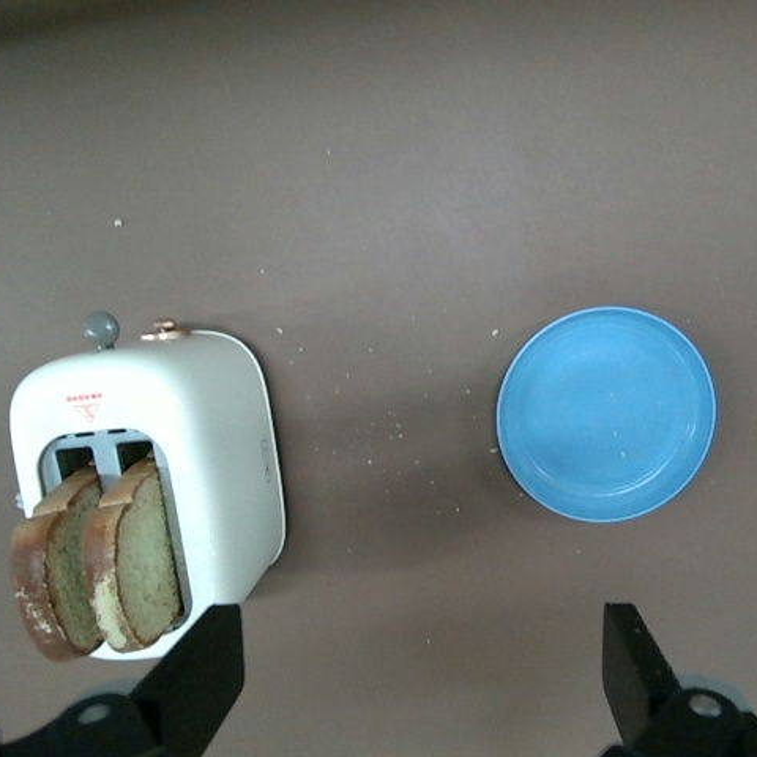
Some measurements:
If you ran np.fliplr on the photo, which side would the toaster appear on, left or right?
right

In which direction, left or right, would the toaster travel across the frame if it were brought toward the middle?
right

